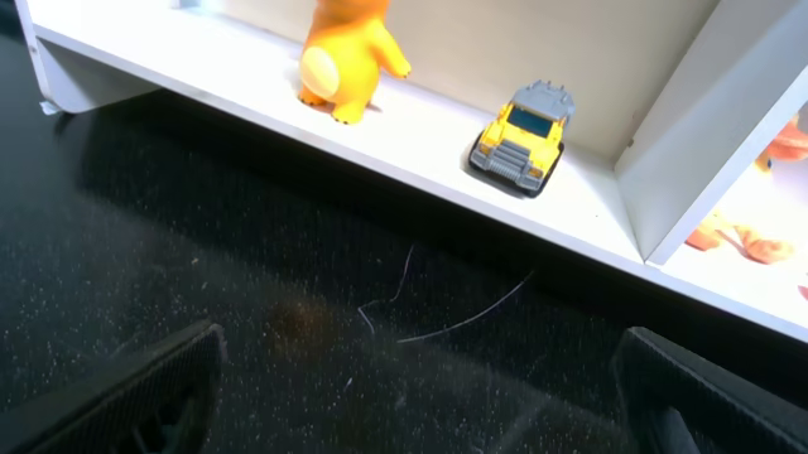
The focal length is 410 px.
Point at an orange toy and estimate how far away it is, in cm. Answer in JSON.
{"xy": [351, 48], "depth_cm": 30.6}
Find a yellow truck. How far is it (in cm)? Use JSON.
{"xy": [518, 149], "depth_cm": 29.2}
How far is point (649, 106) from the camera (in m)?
0.398
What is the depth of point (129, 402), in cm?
6.8
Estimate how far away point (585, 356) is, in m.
0.329
